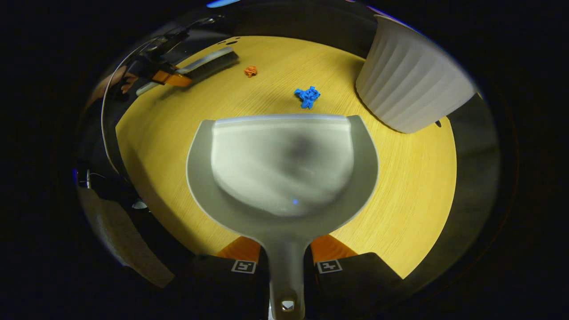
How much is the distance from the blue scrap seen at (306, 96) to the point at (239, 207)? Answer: 0.222 m
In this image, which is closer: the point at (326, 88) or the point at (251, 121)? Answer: The point at (251, 121)
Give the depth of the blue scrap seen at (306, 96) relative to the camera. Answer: 0.223 m
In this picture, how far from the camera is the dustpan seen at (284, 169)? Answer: 0.161 m
